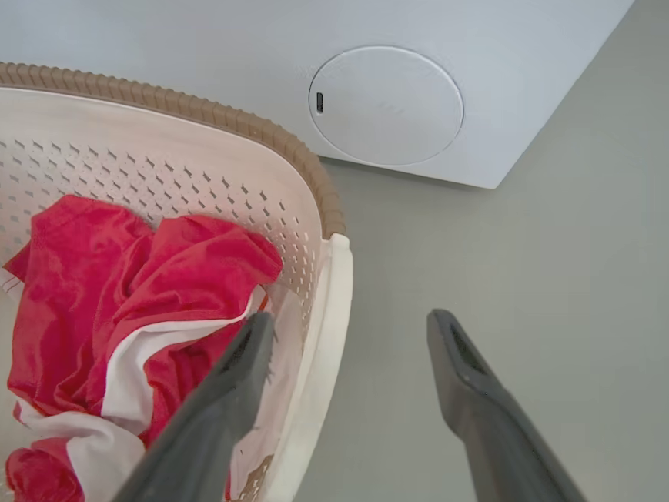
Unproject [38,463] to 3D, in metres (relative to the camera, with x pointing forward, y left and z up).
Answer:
(0.180, 0.151, -0.108)

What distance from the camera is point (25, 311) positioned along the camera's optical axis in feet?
0.855

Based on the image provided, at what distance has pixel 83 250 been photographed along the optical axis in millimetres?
278

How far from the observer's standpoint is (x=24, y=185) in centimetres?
27.5

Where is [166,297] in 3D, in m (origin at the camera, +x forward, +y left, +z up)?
(0.210, 0.094, -0.026)

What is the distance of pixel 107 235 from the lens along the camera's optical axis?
0.276m

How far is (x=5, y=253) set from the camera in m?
0.293

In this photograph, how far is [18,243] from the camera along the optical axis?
0.973ft

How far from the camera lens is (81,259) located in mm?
277

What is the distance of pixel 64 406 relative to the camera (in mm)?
220

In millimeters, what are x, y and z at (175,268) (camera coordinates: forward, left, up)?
(215, 90, -10)

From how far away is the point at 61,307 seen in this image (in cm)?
26.3
